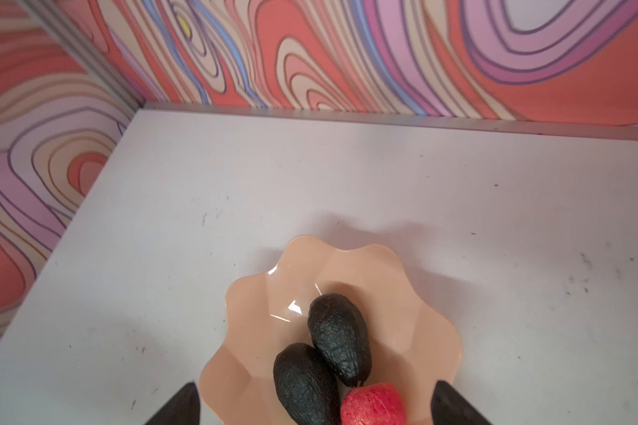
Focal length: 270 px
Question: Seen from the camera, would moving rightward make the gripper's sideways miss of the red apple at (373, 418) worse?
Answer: no

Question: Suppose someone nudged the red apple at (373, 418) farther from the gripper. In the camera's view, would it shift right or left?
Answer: right

